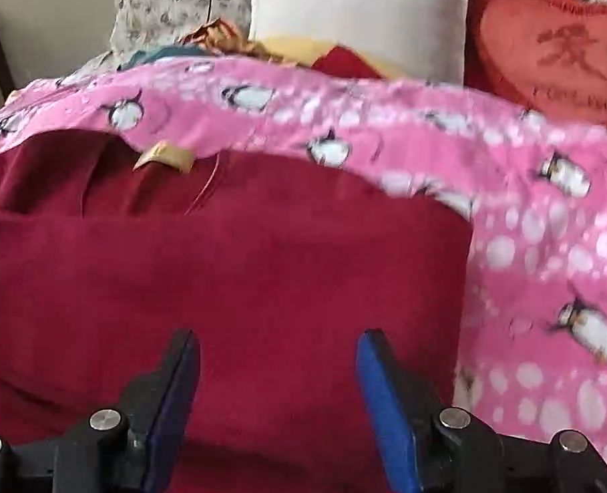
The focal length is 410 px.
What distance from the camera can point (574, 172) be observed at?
26.3 centimetres

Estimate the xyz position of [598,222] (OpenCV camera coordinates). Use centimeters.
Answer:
(20.6, -1.5, 23.2)

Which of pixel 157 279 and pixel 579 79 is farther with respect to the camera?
pixel 579 79

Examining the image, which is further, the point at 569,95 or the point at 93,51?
the point at 93,51

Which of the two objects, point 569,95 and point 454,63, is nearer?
point 569,95

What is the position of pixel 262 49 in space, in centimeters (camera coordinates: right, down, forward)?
(-6.2, -32.2, 61.7)

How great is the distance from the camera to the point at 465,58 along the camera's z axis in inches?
24.75

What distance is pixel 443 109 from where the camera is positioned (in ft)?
1.208

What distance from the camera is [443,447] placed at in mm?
74

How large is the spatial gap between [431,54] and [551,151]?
379 millimetres

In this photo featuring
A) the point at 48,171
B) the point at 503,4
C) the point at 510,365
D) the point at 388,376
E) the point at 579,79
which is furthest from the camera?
the point at 503,4

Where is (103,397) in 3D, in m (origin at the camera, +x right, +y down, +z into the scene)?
(-0.095, 0.074, 0.173)

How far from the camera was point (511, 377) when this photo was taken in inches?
6.37

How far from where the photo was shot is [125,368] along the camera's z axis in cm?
18.2

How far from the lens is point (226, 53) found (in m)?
0.644

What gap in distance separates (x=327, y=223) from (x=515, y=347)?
0.380 ft

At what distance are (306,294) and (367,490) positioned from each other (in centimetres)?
9.3

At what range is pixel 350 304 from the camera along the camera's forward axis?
0.596 ft

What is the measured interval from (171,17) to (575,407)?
933 mm

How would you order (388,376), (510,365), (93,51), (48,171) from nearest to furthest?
(388,376), (510,365), (48,171), (93,51)

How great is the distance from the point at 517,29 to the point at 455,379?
65.2 cm

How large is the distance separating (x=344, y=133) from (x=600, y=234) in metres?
0.216

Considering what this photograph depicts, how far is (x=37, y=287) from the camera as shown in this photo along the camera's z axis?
0.666 feet
